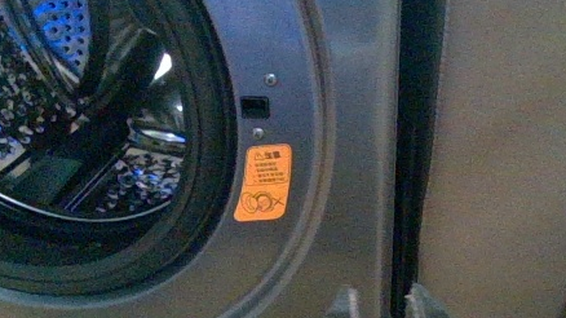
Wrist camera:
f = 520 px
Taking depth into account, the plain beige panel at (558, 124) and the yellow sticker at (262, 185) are 19.8 centimeters apart.
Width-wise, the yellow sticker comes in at 3.3 centimeters.
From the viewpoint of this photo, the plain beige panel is 32.9 centimeters away.
